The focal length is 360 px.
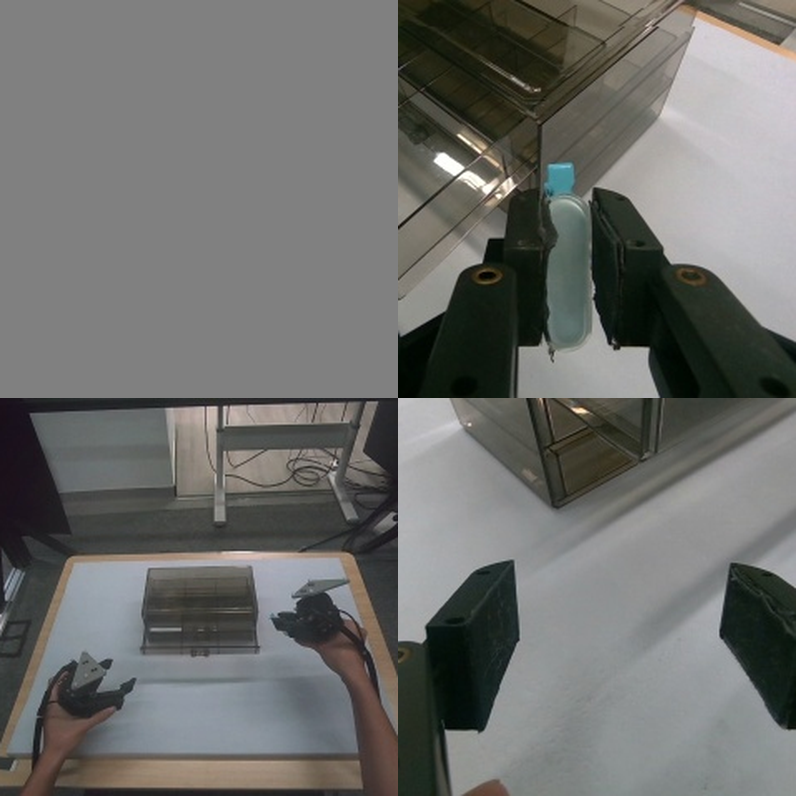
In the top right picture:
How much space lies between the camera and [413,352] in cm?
5.8

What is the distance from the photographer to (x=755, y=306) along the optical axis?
0.697 feet

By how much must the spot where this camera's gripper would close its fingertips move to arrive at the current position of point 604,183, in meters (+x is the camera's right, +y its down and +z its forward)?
(0.014, -0.019, 0.129)

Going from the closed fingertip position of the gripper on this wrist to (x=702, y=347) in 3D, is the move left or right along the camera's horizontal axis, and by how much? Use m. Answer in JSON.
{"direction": "right", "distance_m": 0.026}

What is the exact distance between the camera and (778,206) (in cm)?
24.8

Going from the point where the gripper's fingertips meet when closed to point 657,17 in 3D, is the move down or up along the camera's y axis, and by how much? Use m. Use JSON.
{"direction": "up", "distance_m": 0.089}

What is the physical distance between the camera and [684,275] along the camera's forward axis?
76mm

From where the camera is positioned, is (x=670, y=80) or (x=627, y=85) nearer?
(x=627, y=85)

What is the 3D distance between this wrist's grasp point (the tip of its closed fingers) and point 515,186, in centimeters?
5.2

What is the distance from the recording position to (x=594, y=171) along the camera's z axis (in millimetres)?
221

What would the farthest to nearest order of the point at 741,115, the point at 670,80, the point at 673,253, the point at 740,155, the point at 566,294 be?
the point at 741,115 > the point at 740,155 > the point at 670,80 > the point at 673,253 > the point at 566,294

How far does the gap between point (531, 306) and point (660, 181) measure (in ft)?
0.597

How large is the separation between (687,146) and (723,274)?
9.2 cm

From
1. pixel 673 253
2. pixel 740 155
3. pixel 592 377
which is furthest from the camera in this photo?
pixel 740 155

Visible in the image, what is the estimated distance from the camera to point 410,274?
0.124 metres

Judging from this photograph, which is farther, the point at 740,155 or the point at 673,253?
the point at 740,155

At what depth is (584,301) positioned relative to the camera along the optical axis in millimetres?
100

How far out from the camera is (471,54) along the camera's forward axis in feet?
0.465

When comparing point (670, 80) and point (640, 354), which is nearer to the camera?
point (640, 354)

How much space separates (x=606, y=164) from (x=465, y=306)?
0.590 feet

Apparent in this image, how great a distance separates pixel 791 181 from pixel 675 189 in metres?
0.077

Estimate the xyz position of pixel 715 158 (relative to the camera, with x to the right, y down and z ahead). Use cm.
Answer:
(7.9, -2.8, 26.3)

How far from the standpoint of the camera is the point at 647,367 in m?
0.189

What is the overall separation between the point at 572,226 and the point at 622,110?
113mm

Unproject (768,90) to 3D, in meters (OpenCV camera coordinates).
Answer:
(0.131, -0.085, 0.305)

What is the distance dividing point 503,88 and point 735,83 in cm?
22.8

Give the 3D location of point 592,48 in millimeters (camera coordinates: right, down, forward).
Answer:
(-2, -62, 150)
